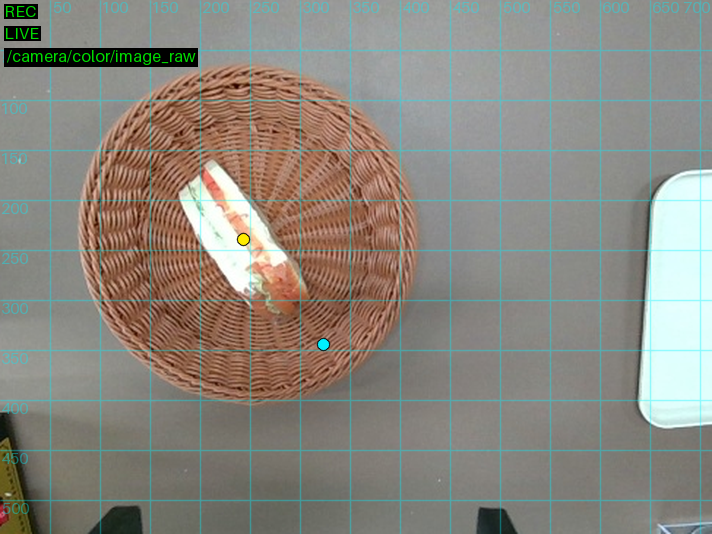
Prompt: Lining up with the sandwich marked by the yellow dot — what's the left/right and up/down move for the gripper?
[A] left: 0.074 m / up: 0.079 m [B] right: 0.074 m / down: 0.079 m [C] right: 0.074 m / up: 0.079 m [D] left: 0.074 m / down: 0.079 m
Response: [A] left: 0.074 m / up: 0.079 m

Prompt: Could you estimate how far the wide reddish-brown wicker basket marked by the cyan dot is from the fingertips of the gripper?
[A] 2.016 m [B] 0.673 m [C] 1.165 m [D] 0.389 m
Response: [D] 0.389 m

